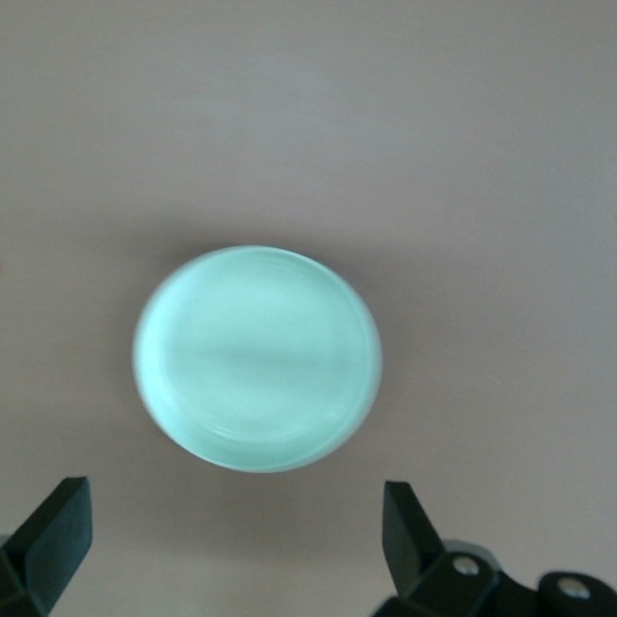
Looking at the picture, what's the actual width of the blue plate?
Roughly 20.4cm

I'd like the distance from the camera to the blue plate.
Roughly 42.9cm

